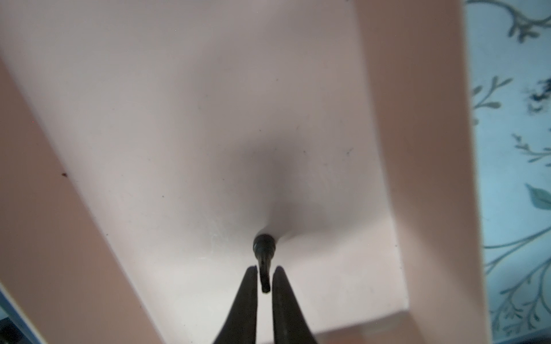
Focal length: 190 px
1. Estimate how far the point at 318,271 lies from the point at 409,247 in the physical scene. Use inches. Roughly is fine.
2 in
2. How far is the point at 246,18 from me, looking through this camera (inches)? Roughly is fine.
3 in
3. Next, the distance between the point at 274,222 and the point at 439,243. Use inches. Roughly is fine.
3 in
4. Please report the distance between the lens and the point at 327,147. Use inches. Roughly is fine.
4 in
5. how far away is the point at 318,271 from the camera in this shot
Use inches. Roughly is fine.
5 in
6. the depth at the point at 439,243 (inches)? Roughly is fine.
3 in
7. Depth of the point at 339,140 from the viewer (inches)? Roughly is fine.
4 in
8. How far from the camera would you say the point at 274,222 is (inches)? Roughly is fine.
4 in
